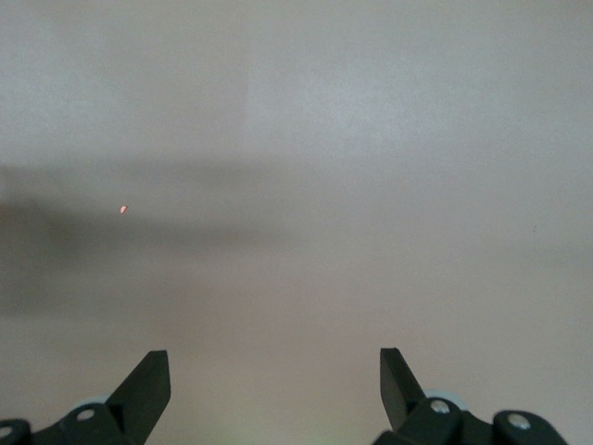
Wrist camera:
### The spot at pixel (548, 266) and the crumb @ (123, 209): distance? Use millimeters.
684 mm.

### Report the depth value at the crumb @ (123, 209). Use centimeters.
54.6 cm.

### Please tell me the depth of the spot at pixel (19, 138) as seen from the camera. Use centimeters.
51.8 cm.

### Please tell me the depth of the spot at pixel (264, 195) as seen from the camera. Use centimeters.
54.6 cm.

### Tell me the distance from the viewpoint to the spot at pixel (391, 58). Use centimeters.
50.1 cm.

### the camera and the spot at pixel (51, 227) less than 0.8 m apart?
Yes.

